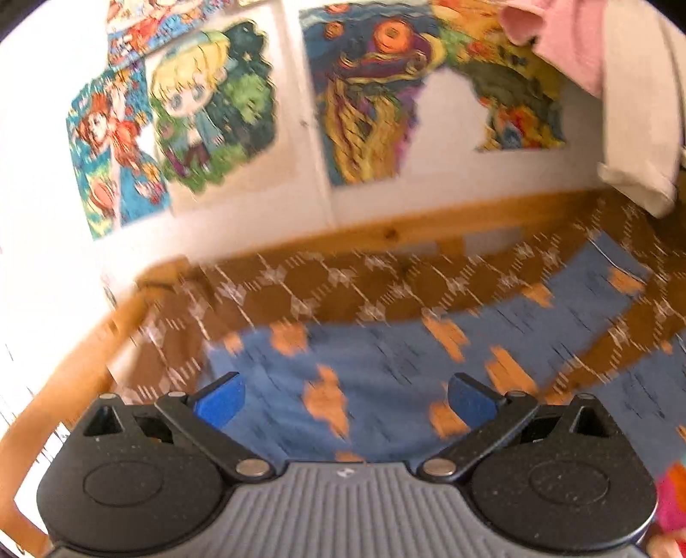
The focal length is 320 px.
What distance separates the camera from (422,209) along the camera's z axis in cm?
59.6

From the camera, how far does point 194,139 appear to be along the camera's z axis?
518 mm

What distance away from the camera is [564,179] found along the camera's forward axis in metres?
0.571

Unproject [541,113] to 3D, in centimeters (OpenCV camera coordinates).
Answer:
(42.0, -39.4, 51.5)

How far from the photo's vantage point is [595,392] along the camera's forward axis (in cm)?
29.1

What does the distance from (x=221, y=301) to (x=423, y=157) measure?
0.443 metres

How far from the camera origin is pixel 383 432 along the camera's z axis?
0.310 metres

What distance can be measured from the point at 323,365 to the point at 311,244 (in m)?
0.254

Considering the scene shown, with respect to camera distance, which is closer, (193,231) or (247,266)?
(247,266)

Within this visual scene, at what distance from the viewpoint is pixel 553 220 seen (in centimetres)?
53.2

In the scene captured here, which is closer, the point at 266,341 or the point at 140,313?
the point at 266,341

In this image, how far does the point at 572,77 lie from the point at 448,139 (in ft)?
0.930

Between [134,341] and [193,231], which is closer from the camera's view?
[134,341]

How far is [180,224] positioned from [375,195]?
40.1 cm

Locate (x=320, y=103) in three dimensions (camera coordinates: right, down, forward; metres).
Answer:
(-0.053, -0.350, 0.508)

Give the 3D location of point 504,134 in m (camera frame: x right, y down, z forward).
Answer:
(0.321, -0.329, 0.538)

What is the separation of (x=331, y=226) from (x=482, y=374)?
38.9cm

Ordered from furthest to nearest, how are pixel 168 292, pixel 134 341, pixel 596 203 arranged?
pixel 596 203
pixel 168 292
pixel 134 341

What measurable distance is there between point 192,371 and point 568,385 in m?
0.431

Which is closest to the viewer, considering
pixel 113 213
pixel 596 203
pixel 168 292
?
pixel 168 292

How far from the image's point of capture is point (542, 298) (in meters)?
0.435

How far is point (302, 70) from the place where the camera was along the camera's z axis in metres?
0.480

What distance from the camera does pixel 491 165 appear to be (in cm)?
56.4
